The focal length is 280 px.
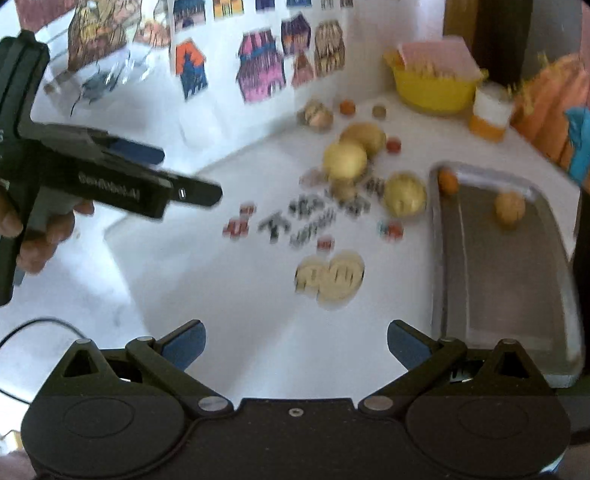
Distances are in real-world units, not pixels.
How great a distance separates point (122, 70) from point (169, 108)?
8.9 centimetres

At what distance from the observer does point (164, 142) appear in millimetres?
338

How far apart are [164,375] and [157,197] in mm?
93

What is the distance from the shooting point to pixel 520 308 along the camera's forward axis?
22.7 cm

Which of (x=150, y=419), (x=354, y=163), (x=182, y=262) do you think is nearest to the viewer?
(x=150, y=419)

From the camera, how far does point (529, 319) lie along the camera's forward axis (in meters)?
0.215

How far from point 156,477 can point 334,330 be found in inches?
8.99

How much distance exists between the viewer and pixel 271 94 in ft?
1.270

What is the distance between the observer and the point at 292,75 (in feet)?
1.255

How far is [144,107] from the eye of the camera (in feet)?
0.944

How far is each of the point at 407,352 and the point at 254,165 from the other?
35.8 cm

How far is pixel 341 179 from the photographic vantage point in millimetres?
341

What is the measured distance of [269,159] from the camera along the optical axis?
0.411 metres

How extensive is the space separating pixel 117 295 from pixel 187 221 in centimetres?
13.0

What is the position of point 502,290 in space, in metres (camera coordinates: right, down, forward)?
(0.229, 0.053, 0.245)

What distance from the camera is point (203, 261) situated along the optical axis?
0.304 metres

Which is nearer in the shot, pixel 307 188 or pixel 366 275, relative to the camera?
pixel 366 275

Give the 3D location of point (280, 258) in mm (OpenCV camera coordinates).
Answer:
(-15, 20, 299)

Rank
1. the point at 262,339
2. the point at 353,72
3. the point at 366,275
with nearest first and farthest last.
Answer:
the point at 262,339 < the point at 366,275 < the point at 353,72

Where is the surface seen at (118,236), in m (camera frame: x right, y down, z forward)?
(-0.244, -0.008, 0.333)

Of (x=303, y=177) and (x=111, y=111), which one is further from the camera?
(x=303, y=177)

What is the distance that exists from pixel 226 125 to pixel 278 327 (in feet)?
0.939
